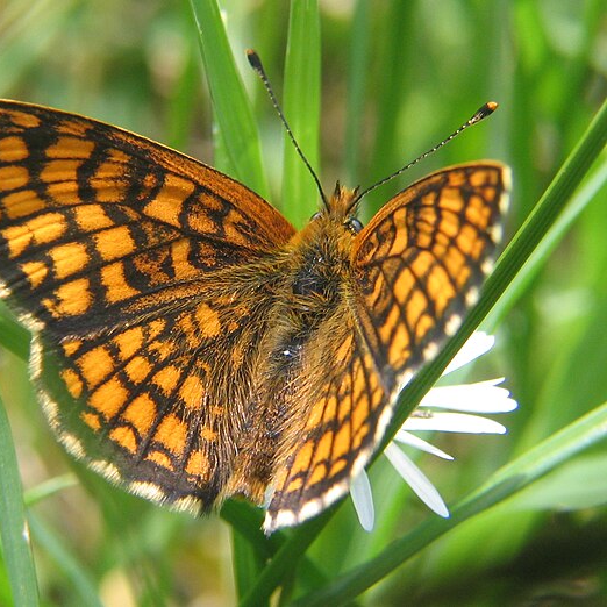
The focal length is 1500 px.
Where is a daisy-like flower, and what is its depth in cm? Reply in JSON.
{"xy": [441, 420], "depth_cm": 8.3}
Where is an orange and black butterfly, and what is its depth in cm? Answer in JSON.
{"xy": [211, 304], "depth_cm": 9.0}
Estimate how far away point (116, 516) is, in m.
0.09
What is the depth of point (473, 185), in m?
0.07
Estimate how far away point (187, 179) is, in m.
0.09
